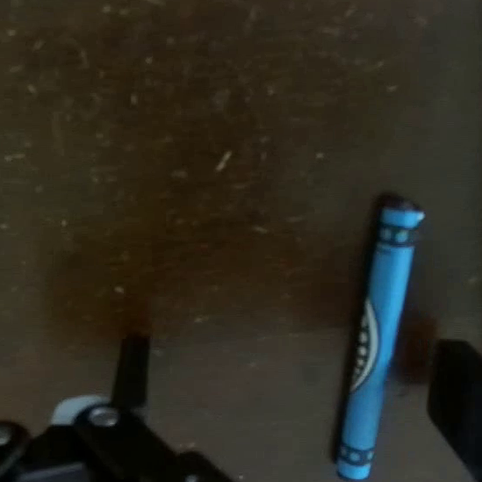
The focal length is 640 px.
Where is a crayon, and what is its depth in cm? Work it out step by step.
Pixel: (377, 342)
Opposite edges: (345, 479), (403, 199)
Size in pixels = sqrt((403 - 345)**2 + (479 - 199)**2) = 286 px
Physical size ~ 7.7 cm
Distance = focal length * physical size / size in pixels = 640 * 7.7 / 286 = 17.2 cm
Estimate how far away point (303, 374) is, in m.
0.167
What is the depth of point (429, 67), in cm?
14.5
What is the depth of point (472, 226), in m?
0.157
